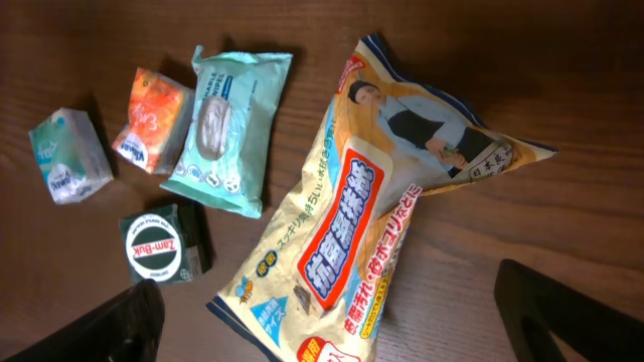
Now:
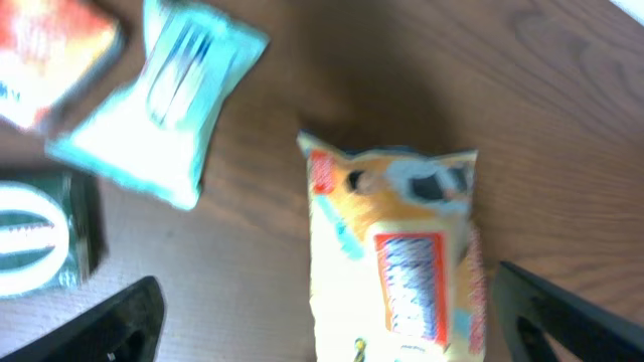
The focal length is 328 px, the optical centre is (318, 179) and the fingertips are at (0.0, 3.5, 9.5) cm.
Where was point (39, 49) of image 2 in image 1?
[143, 119]
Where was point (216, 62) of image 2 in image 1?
[241, 93]
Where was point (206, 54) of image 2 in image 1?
[230, 90]
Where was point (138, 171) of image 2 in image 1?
[213, 193]
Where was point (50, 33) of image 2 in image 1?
[148, 107]
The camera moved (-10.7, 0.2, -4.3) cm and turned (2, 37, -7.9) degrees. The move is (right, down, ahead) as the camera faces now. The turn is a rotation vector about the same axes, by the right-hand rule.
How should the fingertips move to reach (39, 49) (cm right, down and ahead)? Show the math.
Same point in image 1: (143, 119)
Lens distortion: small
With the camera's turn undone = (143, 119) rotated by (-2, -37, 7.9) degrees = (-348, 2)
Parallax in x = -348 - 39 = -387 px
Pixels from centre = -348 - 318 = -666 px
Depth = (focal length × move right - pixels from centre × move ahead) / parallax = (328 × (-10.7) - (-666) × (-4.3)) / (-387) = (-3509.6 - 2863.8) / (-387) = -6373.4 / (-387) = 16.5 cm
Right of the camera ≈ -14.3 cm
Down from the camera ≈ -6.6 cm
From the fingertips = (right, down, depth) - fingertips = (-14.3, -6.6, 16.5) - (0.0, 3.5, 9.5) = (-14.3, -10.1, 7.0) cm
Between the fingers? no
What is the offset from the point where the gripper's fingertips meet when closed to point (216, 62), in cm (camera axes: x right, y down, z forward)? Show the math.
Same point in image 1: (241, 93)
Lens distortion: small
With the camera's turn undone = (241, 93) rotated by (-2, -37, 7.9) degrees = (-48, 33)
Parallax in x = -48 - 216 = -264 px
Pixels from centre = -48 - 318 = -366 px
Depth = (focal length × move right - pixels from centre × move ahead) / parallax = (328 × (-10.7) - (-366) × (-4.3)) / (-264) = (-3509.6 - 1573.8) / (-264) = -5083.4 / (-264) = 19.3 cm
Right of the camera = (x - centre x) × depth / focal length = (216 - 318) × 19.3 / 328 = -6.0 cm
Down from the camera = (y - centre y) × depth / focal length = (62 - 179) × 19.3 / 328 = -6.9 cm
From the fingertips = (right, down, depth) - fingertips = (-6.0, -6.9, 19.3) - (0.0, 3.5, 9.5) = (-6.0, -10.4, 9.8) cm
Between the fingers? no
